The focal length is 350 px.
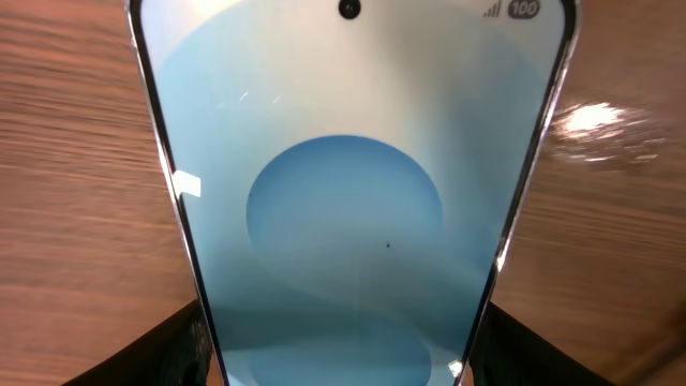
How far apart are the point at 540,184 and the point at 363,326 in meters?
0.067

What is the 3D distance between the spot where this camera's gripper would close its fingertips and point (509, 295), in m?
0.070

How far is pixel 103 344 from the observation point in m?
0.139

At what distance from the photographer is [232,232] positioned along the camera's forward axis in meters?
0.077

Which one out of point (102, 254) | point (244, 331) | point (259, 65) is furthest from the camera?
point (102, 254)

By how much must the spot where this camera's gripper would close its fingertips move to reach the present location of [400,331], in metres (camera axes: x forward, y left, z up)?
(-0.005, -0.016, -0.002)

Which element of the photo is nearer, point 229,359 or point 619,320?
point 229,359

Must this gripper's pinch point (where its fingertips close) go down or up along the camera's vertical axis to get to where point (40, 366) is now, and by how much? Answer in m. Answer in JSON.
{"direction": "down", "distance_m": 0.039}

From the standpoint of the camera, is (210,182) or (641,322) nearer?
(210,182)

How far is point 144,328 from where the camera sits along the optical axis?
134mm

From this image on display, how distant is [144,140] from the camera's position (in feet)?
0.316

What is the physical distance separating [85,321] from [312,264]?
0.110m

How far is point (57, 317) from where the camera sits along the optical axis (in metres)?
0.131

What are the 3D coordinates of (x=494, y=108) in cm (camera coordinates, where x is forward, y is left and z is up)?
(6.6, -2.9, 1.6)

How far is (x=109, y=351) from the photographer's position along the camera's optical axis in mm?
141

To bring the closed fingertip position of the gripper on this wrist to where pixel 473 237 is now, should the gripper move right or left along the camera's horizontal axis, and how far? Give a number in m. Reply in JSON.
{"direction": "right", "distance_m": 0.030}

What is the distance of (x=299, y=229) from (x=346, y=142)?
0.022 metres

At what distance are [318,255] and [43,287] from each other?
11.2 centimetres

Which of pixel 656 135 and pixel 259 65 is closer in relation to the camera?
pixel 259 65

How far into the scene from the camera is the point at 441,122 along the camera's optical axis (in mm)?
67

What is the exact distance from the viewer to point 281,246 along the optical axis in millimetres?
79

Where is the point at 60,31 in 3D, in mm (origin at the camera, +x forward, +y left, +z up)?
(83, 68, 39)

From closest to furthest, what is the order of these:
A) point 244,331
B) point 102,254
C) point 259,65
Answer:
point 259,65 < point 244,331 < point 102,254

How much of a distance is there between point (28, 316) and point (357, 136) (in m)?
0.148

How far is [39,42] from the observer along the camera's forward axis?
3.29 inches

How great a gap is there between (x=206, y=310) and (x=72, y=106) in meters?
0.065

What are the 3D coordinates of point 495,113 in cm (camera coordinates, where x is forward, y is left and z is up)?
(6.6, -2.9, 1.5)
